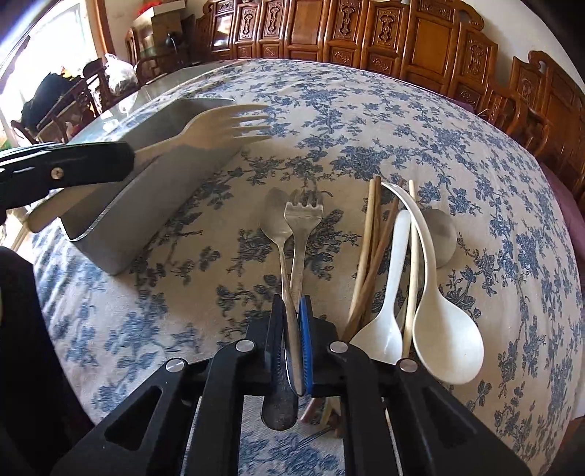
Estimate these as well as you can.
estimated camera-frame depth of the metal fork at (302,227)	160 millimetres
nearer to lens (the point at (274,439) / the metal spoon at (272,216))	The point at (274,439)
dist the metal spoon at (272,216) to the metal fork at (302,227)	26 millimetres
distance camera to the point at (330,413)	99 millimetres
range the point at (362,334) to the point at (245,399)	78 millimetres
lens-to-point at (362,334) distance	118 millimetres
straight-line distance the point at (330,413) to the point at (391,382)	62 millimetres
